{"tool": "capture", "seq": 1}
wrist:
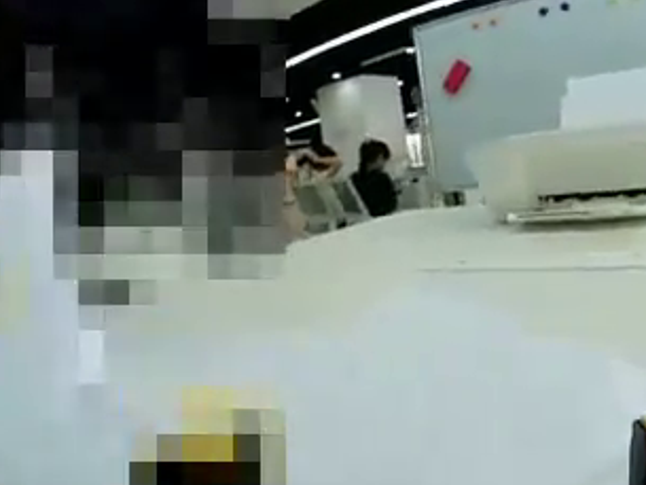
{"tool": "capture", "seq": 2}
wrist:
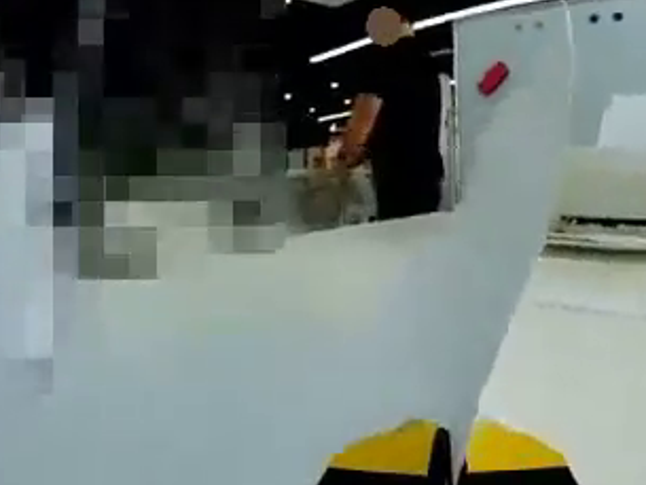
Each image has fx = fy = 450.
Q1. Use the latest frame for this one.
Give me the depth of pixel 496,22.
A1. 1.170 m

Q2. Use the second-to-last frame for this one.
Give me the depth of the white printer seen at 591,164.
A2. 0.610 m

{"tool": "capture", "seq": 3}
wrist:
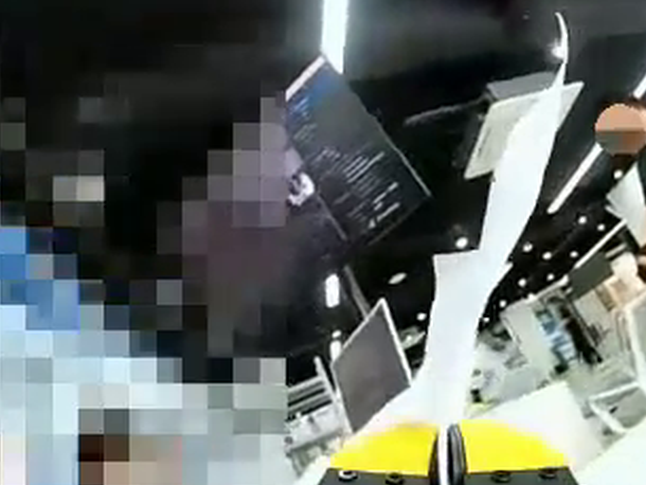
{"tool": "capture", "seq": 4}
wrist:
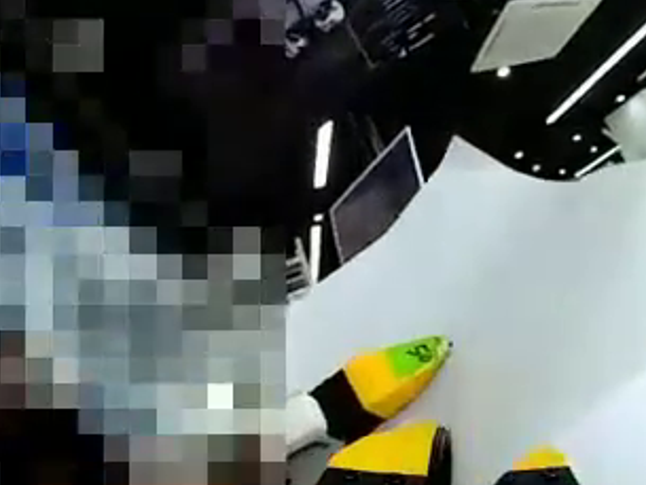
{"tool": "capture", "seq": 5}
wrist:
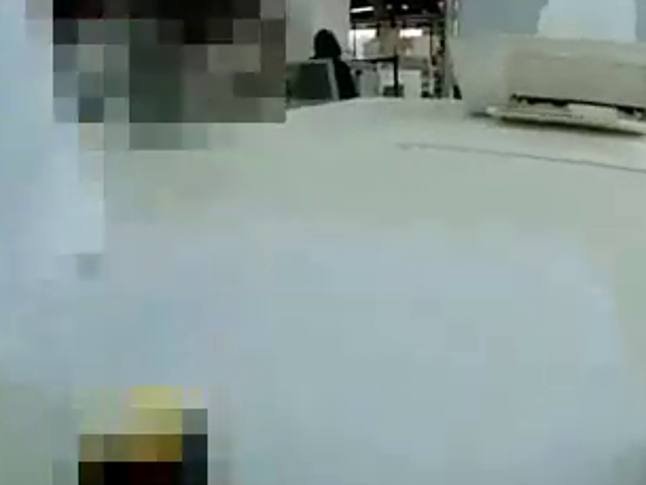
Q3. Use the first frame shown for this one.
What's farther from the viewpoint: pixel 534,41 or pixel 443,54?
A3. pixel 443,54

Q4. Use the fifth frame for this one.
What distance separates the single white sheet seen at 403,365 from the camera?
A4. 0.145 m

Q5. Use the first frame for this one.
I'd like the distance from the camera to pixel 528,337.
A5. 0.261 m

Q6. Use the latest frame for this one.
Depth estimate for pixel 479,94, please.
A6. 0.728 m

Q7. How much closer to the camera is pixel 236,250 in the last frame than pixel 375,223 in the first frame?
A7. 0.867 m

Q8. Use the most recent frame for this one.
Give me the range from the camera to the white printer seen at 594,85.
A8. 0.599 m

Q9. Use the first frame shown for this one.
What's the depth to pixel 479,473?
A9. 0.150 m

